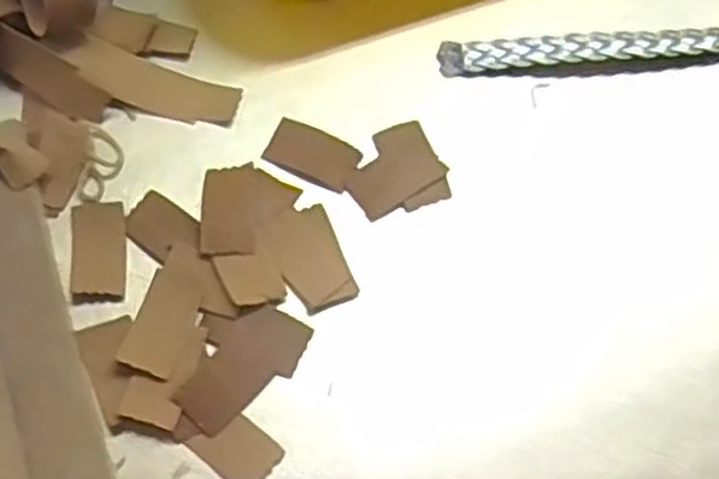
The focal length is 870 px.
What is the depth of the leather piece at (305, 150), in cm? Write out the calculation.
Edge pixels: (273, 134), (351, 173)
Real span ≈ 3.3 cm
Span in pixels = sqrt((351 - 273)^2 + (173 - 134)^2) = 87 px
Distance = focal length * real span / span in pixels = 870 * 3.3 / 87 = 33.0 cm
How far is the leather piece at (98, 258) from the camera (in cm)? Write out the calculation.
Edge pixels: (98, 201), (98, 301)
Real span ≈ 3.6 cm
Span in pixels = 301 - 201 = 100 px
Distance = focal length * real span / span in pixels = 870 * 3.6 / 100 = 31.3 cm
